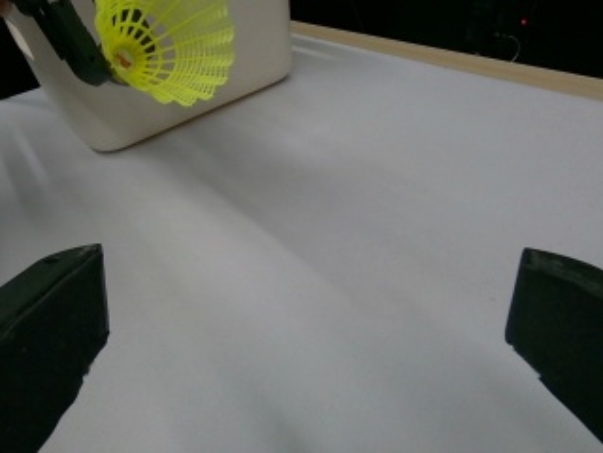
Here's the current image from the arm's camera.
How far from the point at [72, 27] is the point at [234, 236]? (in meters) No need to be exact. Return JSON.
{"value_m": 0.15}

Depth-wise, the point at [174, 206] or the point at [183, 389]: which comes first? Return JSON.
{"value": "point at [183, 389]"}

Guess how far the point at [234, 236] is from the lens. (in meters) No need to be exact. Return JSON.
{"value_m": 0.27}

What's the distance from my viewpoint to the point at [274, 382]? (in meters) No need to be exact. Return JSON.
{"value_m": 0.19}

